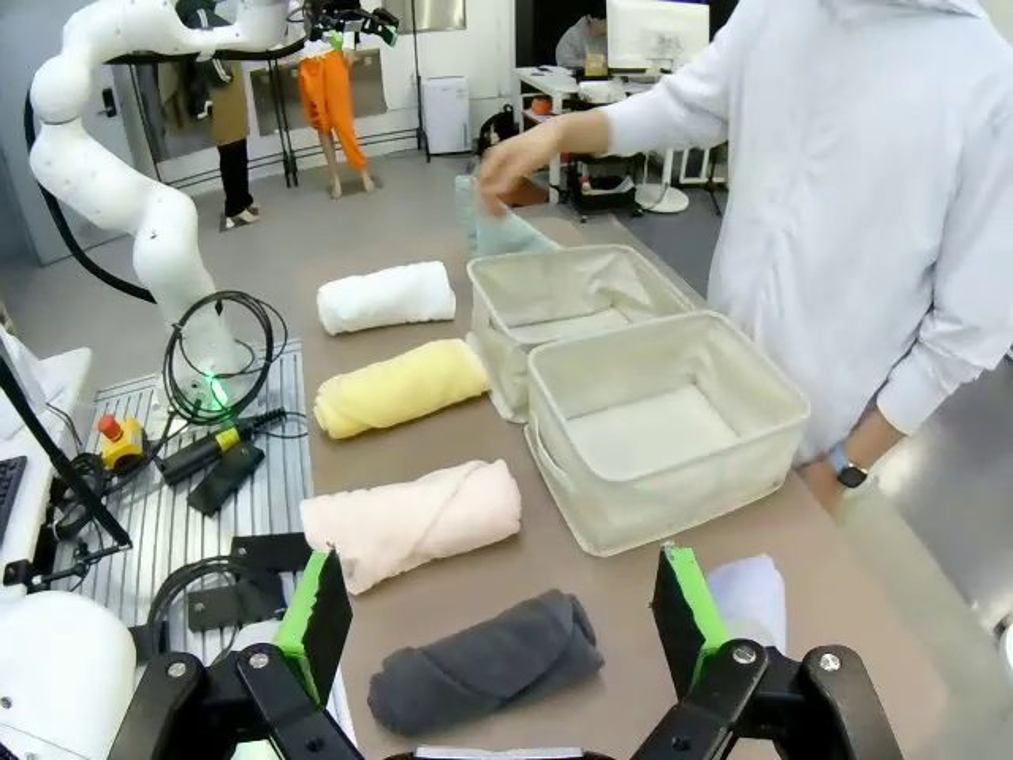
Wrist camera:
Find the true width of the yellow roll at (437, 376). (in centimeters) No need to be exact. 8
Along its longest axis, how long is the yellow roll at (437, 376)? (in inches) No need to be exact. 9
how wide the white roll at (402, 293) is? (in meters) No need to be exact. 0.09
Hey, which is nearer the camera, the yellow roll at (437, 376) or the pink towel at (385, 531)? pink towel
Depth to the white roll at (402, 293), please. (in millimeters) 908
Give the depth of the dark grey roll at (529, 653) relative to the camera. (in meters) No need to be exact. 0.46
